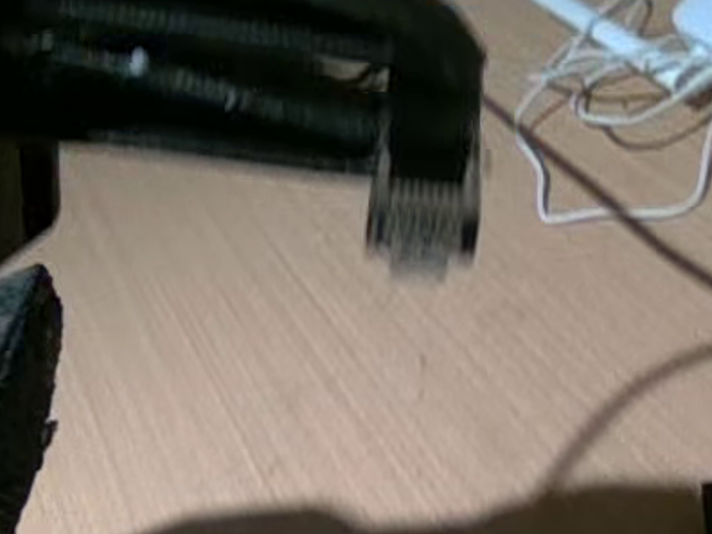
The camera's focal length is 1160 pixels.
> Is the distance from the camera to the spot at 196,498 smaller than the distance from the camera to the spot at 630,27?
yep
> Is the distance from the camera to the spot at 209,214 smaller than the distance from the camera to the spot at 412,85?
nope
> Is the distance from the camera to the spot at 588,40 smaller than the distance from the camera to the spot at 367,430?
nope
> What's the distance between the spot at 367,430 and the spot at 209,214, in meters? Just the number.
0.244
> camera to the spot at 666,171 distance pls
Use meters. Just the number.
0.554
